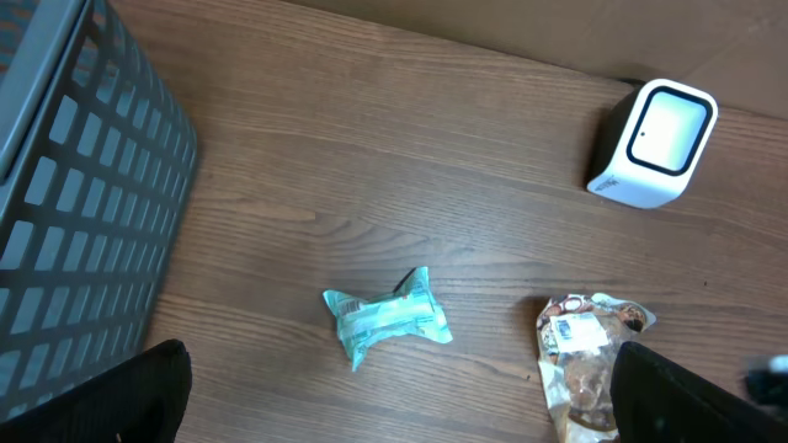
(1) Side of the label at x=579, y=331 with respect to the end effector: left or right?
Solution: right
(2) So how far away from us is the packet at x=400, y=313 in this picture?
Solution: approximately 40.6 cm
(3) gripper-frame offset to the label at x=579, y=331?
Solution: right 19.3 cm; down 21.6 cm; forward 25.8 cm
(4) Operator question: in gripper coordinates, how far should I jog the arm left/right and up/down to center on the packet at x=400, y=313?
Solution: right 0.4 cm; down 18.8 cm
